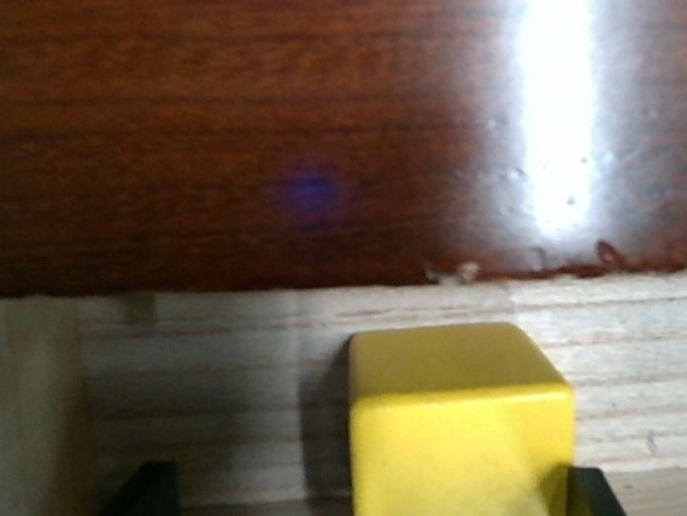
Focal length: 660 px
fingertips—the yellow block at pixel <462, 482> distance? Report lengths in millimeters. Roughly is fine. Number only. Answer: 28
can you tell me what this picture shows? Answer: a close-up from a gripper's camera shows a yellow block on a pale wooden surface, next to a glossy dark reddish-brown wooden surface.
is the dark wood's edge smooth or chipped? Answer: it's a bit chipped and rough in places.
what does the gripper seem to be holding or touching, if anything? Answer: maybe a yellow block, hard to be sure
